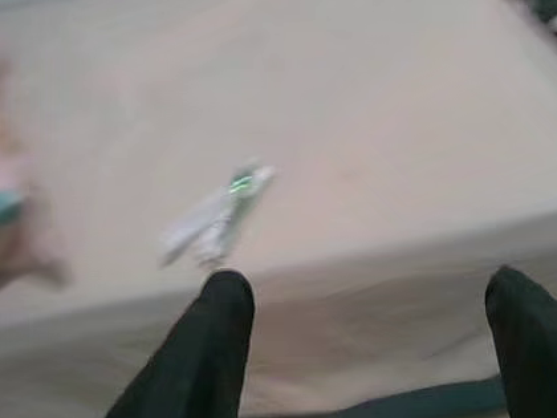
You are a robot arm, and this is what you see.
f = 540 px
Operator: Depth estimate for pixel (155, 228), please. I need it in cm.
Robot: 61.0
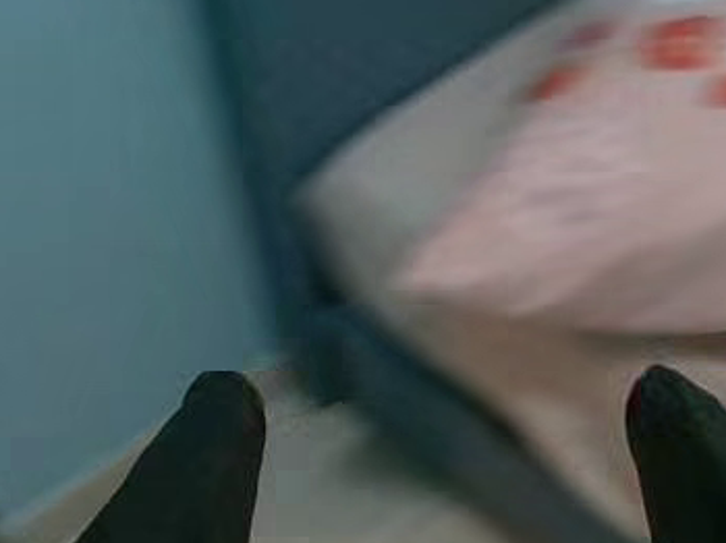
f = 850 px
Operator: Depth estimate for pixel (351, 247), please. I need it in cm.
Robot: 82.9
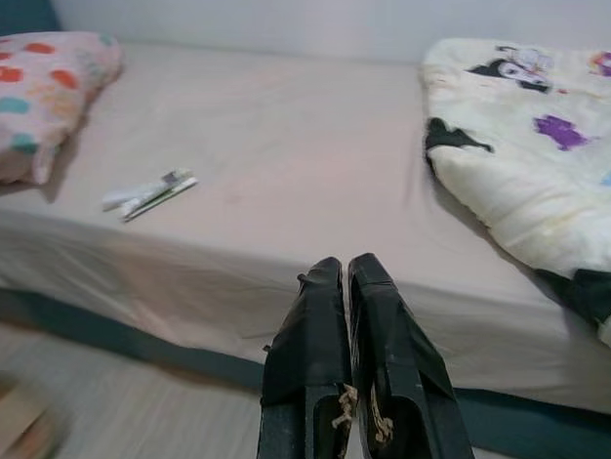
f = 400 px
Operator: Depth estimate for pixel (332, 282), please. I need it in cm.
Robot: 8.6
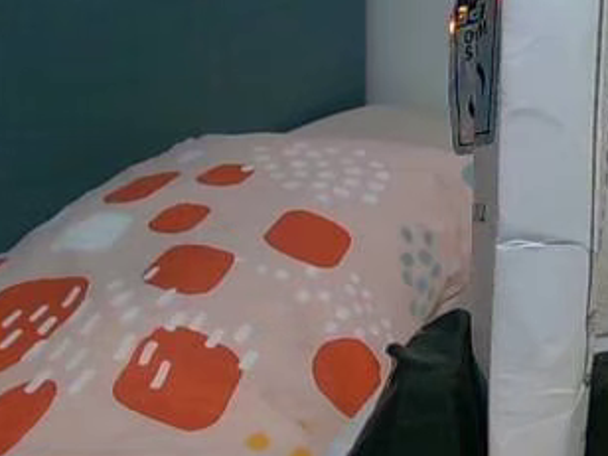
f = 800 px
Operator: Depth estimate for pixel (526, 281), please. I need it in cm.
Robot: 6.8
